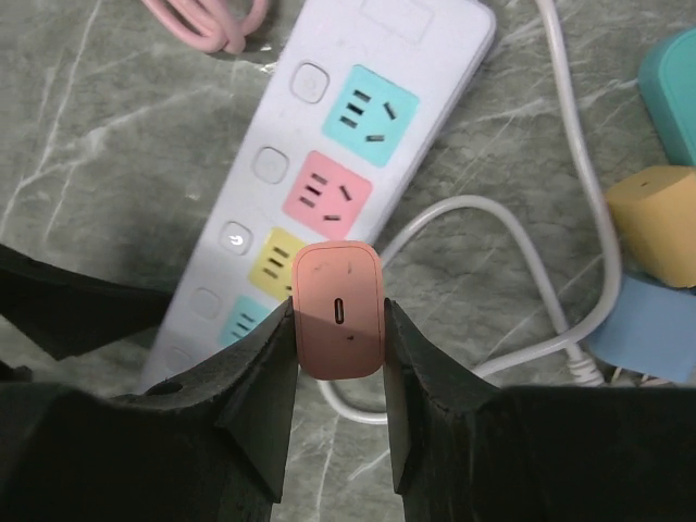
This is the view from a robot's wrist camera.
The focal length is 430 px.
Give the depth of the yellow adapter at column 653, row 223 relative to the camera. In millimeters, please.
169
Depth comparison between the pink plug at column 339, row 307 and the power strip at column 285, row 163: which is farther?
power strip
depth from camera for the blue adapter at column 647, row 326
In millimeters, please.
192
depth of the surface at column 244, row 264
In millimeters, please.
219
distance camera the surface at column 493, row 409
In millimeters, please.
41
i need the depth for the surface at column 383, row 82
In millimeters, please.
185
